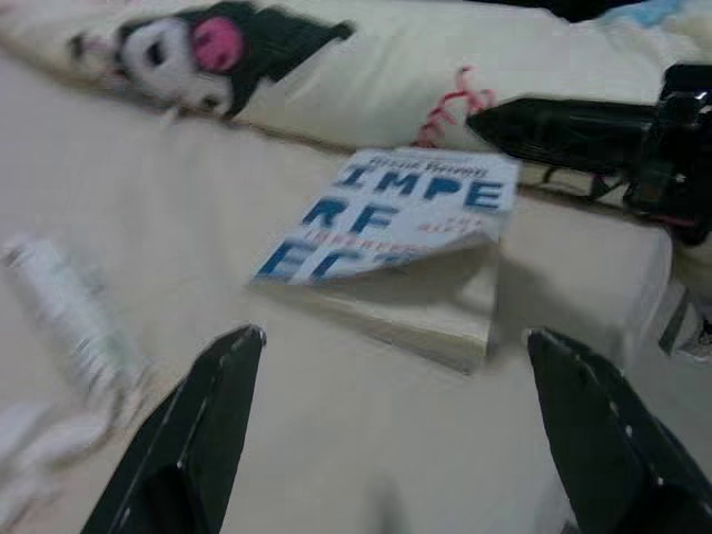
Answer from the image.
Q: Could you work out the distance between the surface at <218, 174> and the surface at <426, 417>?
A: 10.6 inches
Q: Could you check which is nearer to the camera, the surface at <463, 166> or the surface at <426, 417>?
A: the surface at <426, 417>
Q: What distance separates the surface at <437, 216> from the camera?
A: 13.0 inches
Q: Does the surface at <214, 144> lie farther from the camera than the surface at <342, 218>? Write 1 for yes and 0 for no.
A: 1
